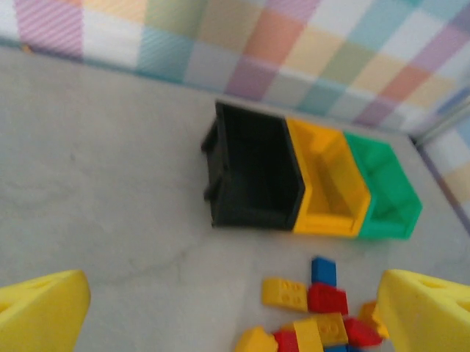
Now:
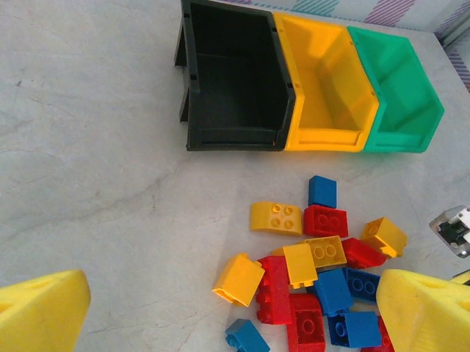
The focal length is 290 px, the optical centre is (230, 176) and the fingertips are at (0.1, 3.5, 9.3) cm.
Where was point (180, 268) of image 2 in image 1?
[200, 337]
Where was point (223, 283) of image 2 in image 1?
out of view
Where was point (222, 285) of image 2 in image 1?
out of view
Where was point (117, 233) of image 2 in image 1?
[145, 300]
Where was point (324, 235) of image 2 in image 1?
[327, 312]
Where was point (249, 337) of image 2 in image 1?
out of view
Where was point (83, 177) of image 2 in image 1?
[119, 245]
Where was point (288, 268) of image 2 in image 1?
[299, 343]
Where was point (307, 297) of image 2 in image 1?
out of view
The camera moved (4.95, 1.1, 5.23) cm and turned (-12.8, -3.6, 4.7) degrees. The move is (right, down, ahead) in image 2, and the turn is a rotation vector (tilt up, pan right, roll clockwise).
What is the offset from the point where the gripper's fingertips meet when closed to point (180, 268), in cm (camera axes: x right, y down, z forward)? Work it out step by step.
In image 1: (200, 337)
Lens distortion: small
Corrected for the turn = (200, 337) rotated by (12.8, 3.6, -4.7) degrees = (230, 261)
Shift in x = 230 - 180 = 50 px
Pixels from centre = 230 - 230 = 0 px
Depth = (focal length * move right - pixels from centre * move ahead) / shift = (290 * 4.95 - 0 * 5.23) / 50 = (1435.5 - 0) / 50 = 1435.5 / 50 = 28.7 cm
Right of the camera = (x - centre x) * depth / focal length = (180 - 230) * 28.7 / 290 = -4.9 cm
Down from the camera = (y - centre y) * depth / focal length = (268 - 176) * 28.7 / 290 = 9.1 cm
Offset = (right, down, depth) - fingertips = (-4.9, 9.1, 28.7) - (0.1, 3.5, 9.3) = (-5.0, 5.6, 19.4) cm
Would the fingertips close on that exact spot? no
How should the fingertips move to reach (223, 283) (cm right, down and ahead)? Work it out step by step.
In image 1: out of view, so can't triangulate
Depth by eye ~ 26.8 cm
Right of the camera = (x - centre x) * depth / focal length = (223 - 230) * 26.8 / 290 = -0.6 cm
Down from the camera = (y - centre y) * depth / focal length = (283 - 176) * 26.8 / 290 = 9.9 cm
Offset = (right, down, depth) - fingertips = (-0.6, 9.9, 26.8) - (0.1, 3.5, 9.3) = (-0.7, 6.4, 17.5) cm
Would the fingertips close on that exact spot? no
